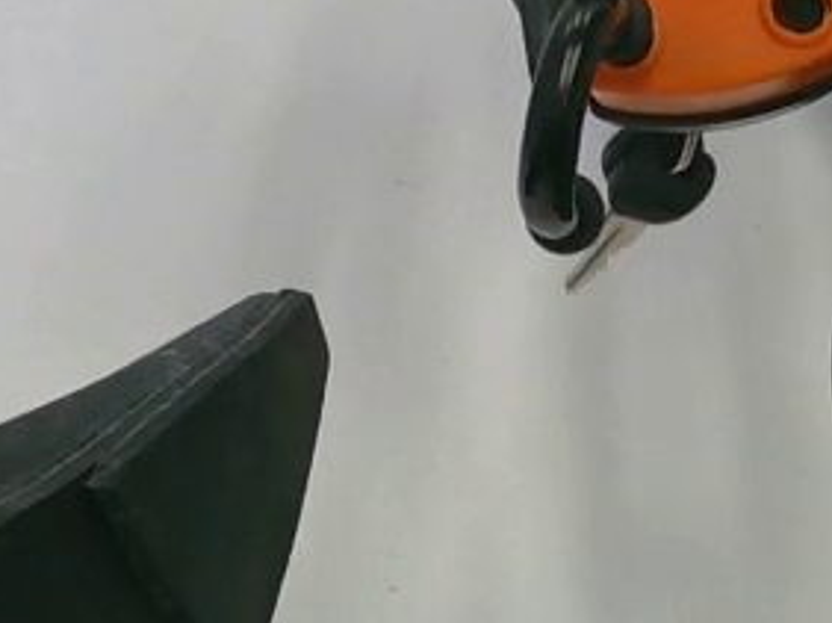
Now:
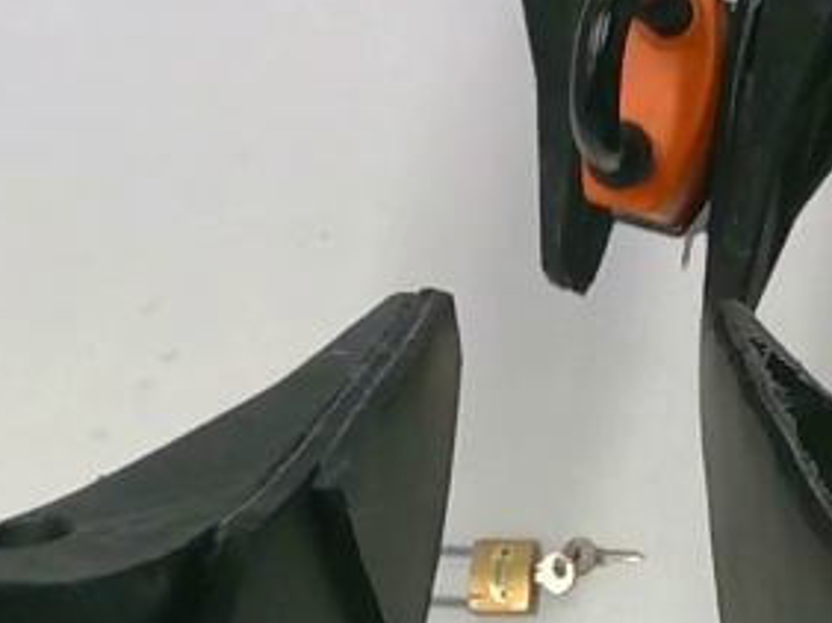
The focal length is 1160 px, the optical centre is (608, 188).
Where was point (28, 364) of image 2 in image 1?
out of view
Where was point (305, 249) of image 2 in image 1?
out of view
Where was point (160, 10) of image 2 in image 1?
out of view
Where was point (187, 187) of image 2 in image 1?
out of view
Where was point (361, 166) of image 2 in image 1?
out of view
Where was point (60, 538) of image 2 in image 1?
on the gripper
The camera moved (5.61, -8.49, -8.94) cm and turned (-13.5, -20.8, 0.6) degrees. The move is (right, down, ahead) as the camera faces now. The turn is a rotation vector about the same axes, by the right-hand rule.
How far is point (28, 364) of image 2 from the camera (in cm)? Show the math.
Match in image 1: out of view, so can't triangulate
Depth by eye ~ 57.3 cm
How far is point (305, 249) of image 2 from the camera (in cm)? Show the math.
Match in image 1: out of view, so can't triangulate
Depth by eye ~ 58.3 cm
